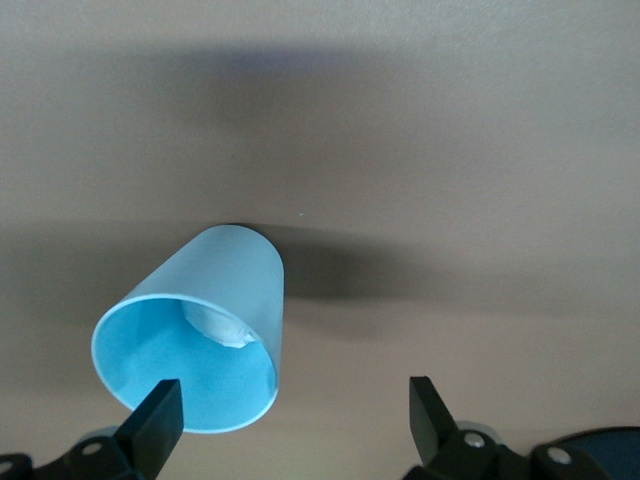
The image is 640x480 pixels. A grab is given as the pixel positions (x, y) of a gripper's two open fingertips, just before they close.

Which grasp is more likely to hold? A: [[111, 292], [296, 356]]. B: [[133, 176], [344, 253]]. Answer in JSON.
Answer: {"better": "A", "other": "misses"}

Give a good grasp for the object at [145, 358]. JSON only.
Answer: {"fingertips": [[114, 283], [293, 363]]}

